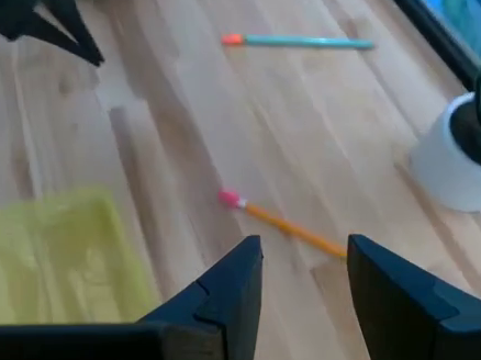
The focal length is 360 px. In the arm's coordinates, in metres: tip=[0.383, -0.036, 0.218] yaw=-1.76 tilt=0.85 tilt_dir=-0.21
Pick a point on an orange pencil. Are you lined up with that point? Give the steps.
Orange pencil: at (286, 226)
Going straight down, the gripper lands at: (283, 333)
Offset right in the image ≈ 0.003 m
Offset up in the image ≈ 0.097 m
Image right, in the arm's axes = (cos(yaw), sin(yaw)) = (cos(-1.76), sin(-1.76)) = (-0.188, -0.982)
Image up, in the arm's axes = (-sin(yaw), cos(yaw)) = (0.982, -0.188)
Move = offset right × image right + offset up × image up = 0.003 × (-0.188, -0.982) + 0.097 × (0.982, -0.188) = (0.095, -0.021) m
Target = tip + move = (0.383, -0.036) + (0.095, -0.021) = (0.478, -0.057) m
Length of the move = √(0.095² + (-0.021)²) = 0.097 m
Lined up (within 0.02 m)? 0.097 ≥ 0.02, so no
